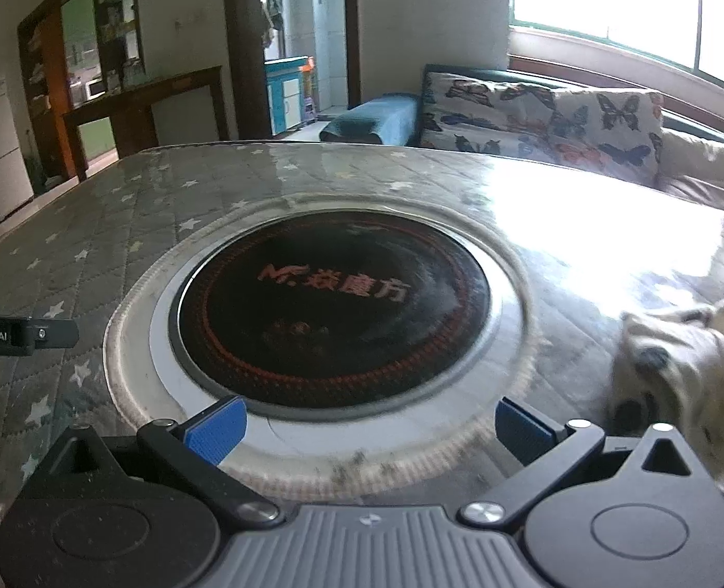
what is distance between point x=216, y=273 and the butterfly-print sofa at pixel x=552, y=119
A) 139.6 inches
B) 42.2 inches
C) 93.7 inches
D) 62.9 inches
Answer: D
i need the depth for point x=324, y=68
A) 75.2 inches
B) 149.2 inches
Answer: B
Could you check if the round black hotplate at pixel x=334, y=305 is closer to the camera than 20 inches?
A) Yes
B) No
Answer: A
Give an estimate of the distance between the dark wooden counter at pixel x=147, y=103 and the round black hotplate at pixel x=334, y=305.
A) 30.9 inches
B) 49.8 inches
C) 80.2 inches
Answer: C
nearer the camera? the butterfly-print sofa at pixel x=552, y=119 or the dark wooden counter at pixel x=147, y=103
A) the dark wooden counter
B) the butterfly-print sofa
Answer: B
